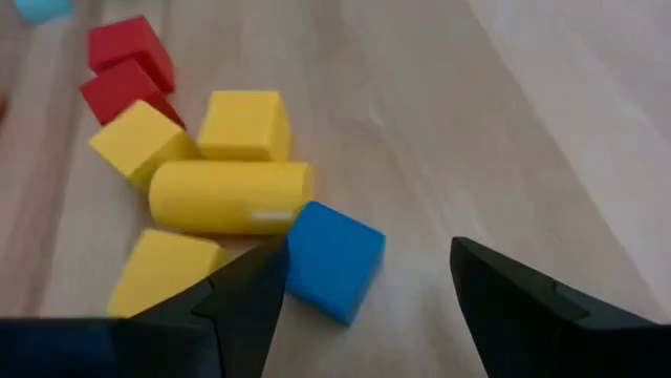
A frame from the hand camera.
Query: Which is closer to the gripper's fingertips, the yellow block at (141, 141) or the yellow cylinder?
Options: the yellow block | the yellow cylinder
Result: the yellow cylinder
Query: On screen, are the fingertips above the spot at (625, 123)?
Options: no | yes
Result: no
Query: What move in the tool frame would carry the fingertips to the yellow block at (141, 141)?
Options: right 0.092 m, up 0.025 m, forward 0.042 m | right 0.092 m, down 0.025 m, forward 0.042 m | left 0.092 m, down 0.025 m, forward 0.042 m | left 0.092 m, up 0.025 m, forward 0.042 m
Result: left 0.092 m, up 0.025 m, forward 0.042 m
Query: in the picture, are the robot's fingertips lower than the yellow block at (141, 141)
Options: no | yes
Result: yes
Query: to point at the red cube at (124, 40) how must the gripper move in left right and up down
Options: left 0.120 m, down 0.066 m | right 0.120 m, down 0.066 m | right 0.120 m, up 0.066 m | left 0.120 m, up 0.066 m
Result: left 0.120 m, up 0.066 m
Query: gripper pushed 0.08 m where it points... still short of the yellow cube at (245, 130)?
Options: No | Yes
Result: No
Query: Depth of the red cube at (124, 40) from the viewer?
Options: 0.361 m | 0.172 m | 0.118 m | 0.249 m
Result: 0.172 m
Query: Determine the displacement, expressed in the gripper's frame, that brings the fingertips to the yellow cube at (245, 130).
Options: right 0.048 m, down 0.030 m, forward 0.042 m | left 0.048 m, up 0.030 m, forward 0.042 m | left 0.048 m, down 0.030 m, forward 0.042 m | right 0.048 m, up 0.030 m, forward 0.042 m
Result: left 0.048 m, up 0.030 m, forward 0.042 m
